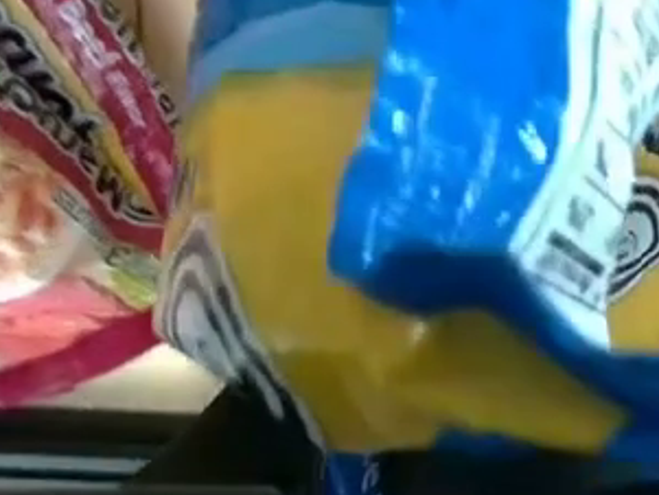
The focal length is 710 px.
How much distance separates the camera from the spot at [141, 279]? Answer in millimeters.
154
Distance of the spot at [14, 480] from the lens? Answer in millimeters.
241
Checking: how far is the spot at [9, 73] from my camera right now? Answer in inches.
5.4
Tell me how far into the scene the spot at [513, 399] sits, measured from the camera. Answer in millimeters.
66
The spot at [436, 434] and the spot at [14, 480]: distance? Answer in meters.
0.220
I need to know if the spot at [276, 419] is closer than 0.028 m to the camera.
no
